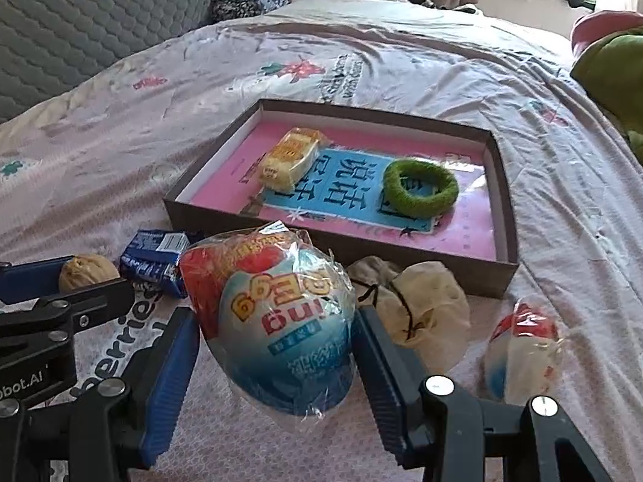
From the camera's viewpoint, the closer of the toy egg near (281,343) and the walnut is the toy egg.
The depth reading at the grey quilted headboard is 532 mm.
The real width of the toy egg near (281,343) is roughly 40 mm.
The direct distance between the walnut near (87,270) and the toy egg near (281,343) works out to 109 mm.
